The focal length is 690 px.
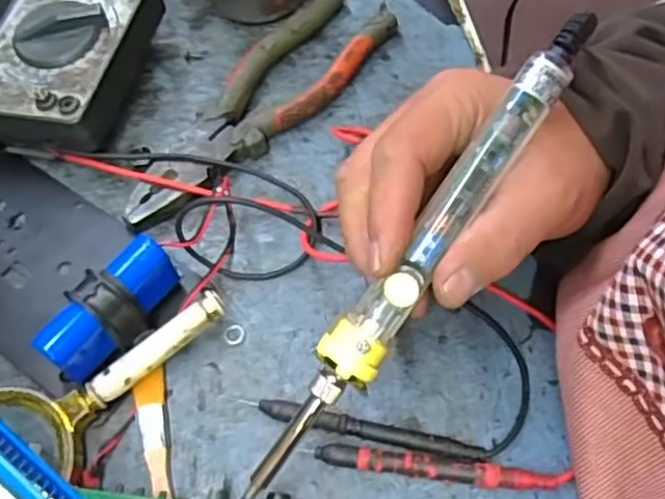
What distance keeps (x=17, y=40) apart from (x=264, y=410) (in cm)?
23.9

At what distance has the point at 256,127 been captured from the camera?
0.382m

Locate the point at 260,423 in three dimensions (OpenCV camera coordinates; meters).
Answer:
(-0.032, 0.079, 0.315)

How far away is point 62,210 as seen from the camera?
0.375 m

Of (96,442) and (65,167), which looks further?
(65,167)

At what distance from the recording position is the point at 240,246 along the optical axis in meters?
0.361

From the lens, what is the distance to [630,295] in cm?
20.8

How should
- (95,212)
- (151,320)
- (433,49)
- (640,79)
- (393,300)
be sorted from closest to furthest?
(393,300)
(640,79)
(151,320)
(95,212)
(433,49)

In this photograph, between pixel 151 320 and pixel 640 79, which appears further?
pixel 151 320

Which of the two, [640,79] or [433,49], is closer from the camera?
[640,79]

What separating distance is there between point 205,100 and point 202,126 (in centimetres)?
3.5

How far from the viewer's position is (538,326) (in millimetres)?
328

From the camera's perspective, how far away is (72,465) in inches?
11.88

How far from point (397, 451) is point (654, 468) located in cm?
11.0

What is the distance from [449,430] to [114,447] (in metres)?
0.149

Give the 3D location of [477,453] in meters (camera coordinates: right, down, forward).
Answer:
(0.062, 0.087, 0.296)

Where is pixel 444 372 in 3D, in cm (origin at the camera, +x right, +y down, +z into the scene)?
(5.2, 5.7, 32.1)

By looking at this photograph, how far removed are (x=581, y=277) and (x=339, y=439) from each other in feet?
0.412

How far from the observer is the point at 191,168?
371 millimetres

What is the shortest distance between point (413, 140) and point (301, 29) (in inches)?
7.39

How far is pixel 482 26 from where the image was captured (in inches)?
40.67

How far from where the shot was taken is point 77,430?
0.309 metres

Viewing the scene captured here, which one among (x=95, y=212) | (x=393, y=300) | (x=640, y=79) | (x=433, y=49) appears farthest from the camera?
(x=433, y=49)
